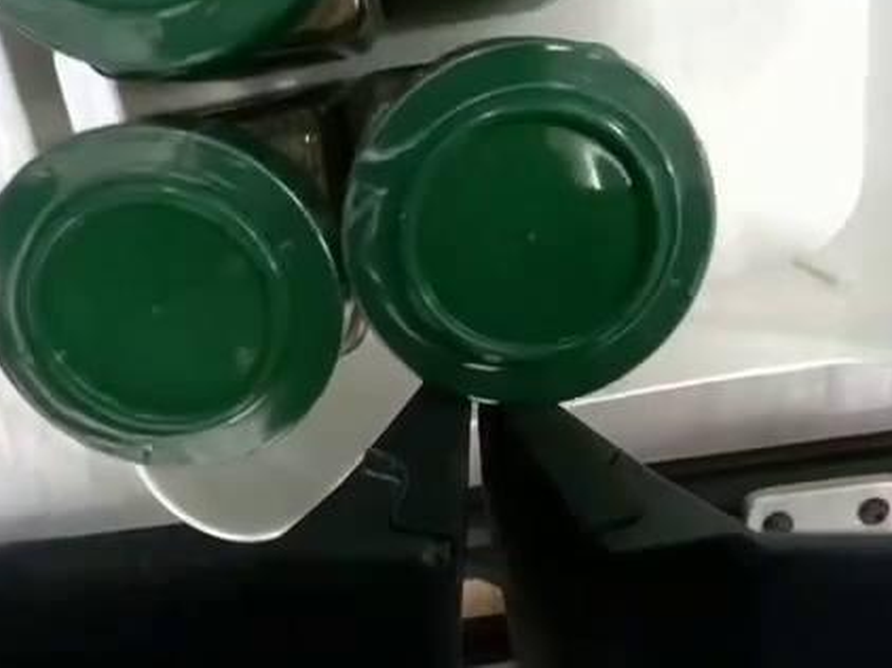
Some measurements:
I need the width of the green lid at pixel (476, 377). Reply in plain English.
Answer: The green lid at pixel (476, 377) has a width of 4.3 centimetres.
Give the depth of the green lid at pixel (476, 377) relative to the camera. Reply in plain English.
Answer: From the lens, the green lid at pixel (476, 377) is about 8.5 centimetres away.
